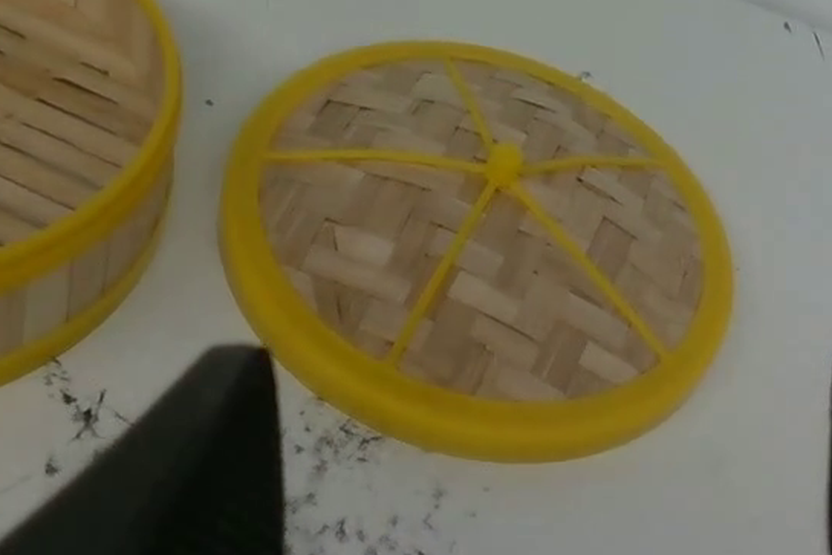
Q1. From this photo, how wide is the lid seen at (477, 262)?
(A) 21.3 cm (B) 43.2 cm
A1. (A) 21.3 cm

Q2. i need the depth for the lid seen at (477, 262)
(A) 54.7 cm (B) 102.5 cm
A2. (A) 54.7 cm

